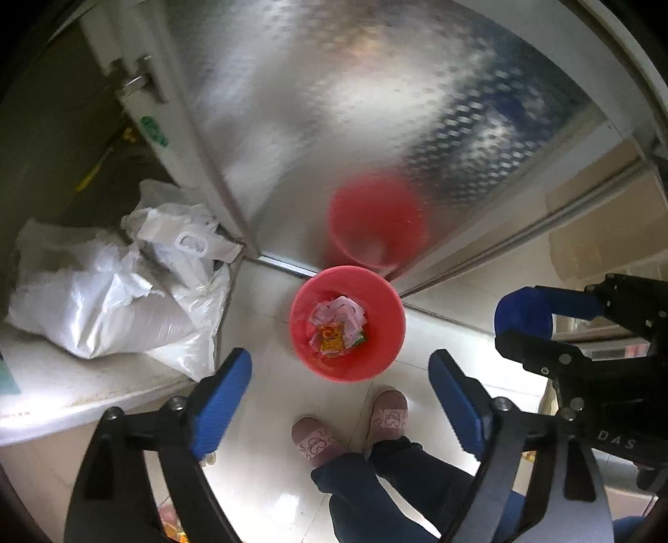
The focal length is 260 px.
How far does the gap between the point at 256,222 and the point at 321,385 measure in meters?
0.427

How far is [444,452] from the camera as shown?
1.947ft

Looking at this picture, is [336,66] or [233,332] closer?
[336,66]

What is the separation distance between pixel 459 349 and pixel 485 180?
2.031 ft

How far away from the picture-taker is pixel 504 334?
10.8 centimetres

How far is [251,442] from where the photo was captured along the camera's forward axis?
0.552 meters

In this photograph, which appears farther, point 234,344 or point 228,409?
point 234,344

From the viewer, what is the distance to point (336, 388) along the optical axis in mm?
612

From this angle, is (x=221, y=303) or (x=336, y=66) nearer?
(x=336, y=66)

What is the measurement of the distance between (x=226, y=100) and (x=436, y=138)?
16.4 centimetres

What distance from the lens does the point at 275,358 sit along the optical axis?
61.0 centimetres

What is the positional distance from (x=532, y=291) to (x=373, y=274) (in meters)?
0.331

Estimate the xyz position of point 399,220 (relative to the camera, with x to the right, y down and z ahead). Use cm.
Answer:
(6.8, -6.8, 27.2)

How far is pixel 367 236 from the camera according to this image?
0.337 metres

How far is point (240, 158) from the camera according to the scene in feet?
0.764

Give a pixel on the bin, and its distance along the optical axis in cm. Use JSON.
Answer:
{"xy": [388, 305], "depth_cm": 48.9}

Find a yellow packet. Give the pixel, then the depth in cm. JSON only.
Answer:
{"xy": [330, 339], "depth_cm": 58.6}

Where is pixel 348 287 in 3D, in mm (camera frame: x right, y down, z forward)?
(23, 11, 525)

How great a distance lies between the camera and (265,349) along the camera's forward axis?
0.611 metres
